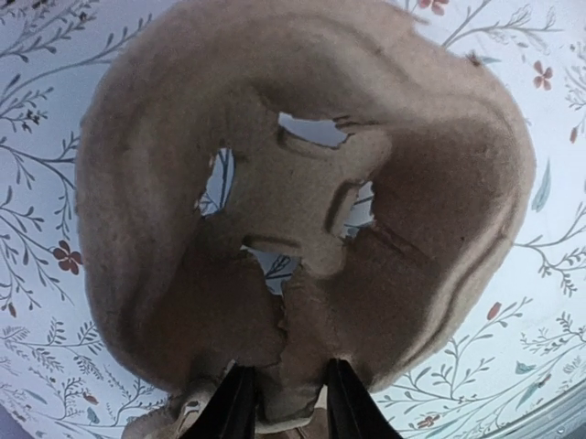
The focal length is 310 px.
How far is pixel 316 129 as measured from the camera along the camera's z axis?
0.349 feet

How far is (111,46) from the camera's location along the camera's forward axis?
0.095 m

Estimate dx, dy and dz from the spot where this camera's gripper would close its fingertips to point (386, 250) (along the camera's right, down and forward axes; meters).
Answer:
(0.032, -0.040, 0.008)

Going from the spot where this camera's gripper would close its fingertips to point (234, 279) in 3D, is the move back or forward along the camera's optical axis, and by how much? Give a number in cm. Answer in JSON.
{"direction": "forward", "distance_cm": 2.4}

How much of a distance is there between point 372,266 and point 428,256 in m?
0.023

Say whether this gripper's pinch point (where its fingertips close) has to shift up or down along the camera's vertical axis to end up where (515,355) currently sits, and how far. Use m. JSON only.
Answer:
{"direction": "down", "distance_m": 0.038}

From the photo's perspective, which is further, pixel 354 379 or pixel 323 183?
pixel 323 183

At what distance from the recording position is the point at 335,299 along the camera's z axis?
11.0 cm

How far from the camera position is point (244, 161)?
11.1 centimetres

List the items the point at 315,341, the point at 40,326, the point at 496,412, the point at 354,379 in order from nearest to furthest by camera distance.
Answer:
the point at 354,379, the point at 315,341, the point at 40,326, the point at 496,412

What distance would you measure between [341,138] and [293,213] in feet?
0.107

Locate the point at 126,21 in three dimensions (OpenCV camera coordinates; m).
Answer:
(-0.063, -0.074, 0.092)

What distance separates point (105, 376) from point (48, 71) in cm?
16.9

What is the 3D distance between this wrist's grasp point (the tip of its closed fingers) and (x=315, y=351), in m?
0.011

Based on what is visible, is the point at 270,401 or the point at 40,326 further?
the point at 40,326

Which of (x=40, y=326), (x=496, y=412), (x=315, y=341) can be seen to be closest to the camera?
(x=315, y=341)

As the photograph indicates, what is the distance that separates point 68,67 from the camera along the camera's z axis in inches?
3.80

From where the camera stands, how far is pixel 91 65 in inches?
3.83

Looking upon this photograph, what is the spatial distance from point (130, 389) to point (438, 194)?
19.3 cm

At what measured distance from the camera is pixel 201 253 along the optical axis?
11.8 cm

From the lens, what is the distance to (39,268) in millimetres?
126

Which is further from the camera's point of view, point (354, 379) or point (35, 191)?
point (35, 191)

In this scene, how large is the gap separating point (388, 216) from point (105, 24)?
13.1 cm

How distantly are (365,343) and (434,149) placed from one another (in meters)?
0.066

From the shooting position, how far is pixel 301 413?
0.089 metres

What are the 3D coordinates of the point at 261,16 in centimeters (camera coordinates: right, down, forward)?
(-0.9, -6.2, 8.4)

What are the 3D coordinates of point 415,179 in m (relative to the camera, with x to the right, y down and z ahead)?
(0.040, -0.012, 0.095)
